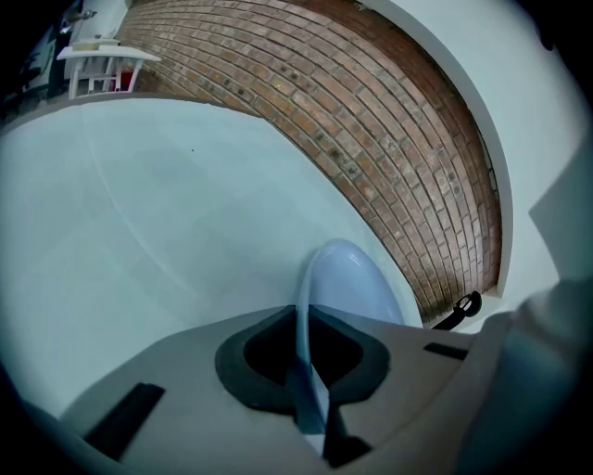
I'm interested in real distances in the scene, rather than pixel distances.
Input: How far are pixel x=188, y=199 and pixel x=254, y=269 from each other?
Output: It's about 8.3 cm.
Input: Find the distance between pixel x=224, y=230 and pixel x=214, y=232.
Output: Best guess: 1.0 cm.
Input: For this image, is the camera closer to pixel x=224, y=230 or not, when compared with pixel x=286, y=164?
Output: yes
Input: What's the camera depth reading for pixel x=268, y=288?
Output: Its depth is about 11.4 cm.
